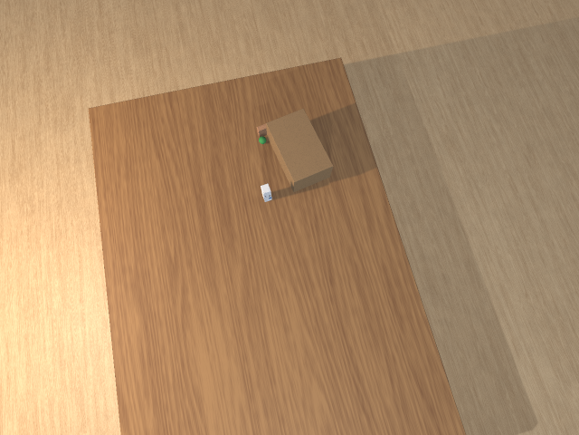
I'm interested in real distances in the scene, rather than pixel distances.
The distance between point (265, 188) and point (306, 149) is 173 mm.
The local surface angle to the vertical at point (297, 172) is 90 deg.
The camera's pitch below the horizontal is 74 deg.
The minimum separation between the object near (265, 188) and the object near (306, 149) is 70 mm.
